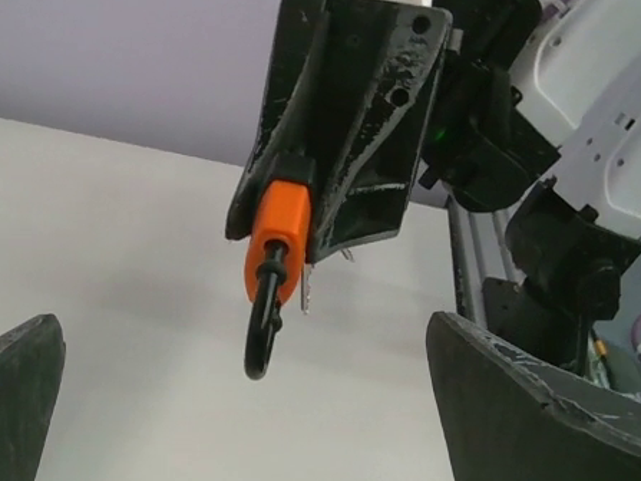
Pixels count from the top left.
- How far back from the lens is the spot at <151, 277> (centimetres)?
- Estimated at 55.7 centimetres.
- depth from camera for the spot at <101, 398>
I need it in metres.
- It's about 0.427 metres away.
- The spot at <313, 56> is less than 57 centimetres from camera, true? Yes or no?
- yes
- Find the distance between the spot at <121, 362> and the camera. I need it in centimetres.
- The spot at <121, 362> sits about 46.0 centimetres away.
